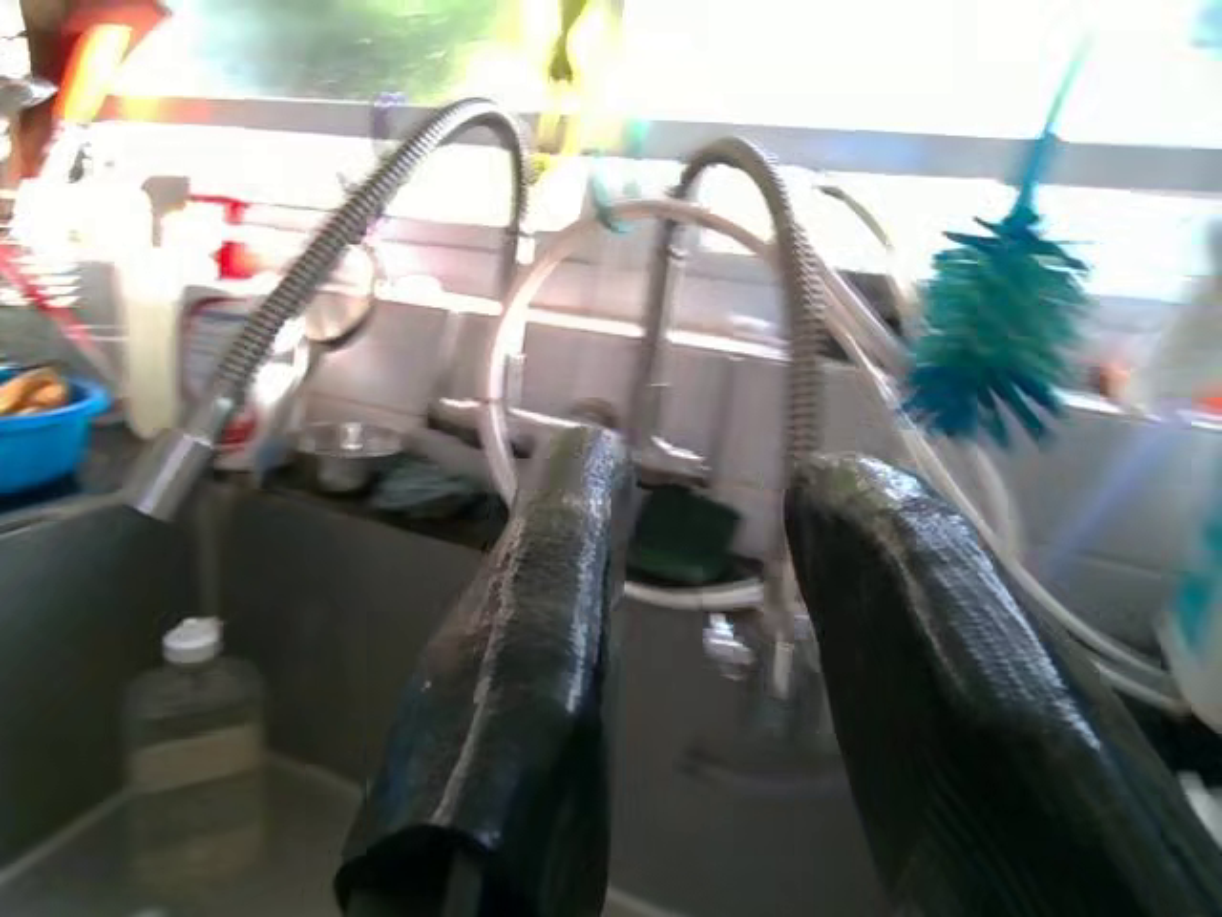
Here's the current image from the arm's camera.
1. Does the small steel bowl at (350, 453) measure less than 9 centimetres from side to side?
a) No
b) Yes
b) Yes
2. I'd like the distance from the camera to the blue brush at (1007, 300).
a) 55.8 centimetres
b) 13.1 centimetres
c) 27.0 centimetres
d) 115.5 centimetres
c) 27.0 centimetres
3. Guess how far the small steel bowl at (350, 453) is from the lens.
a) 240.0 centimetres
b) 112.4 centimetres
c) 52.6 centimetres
c) 52.6 centimetres
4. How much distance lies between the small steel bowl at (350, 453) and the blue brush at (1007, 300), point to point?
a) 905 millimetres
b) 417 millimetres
b) 417 millimetres
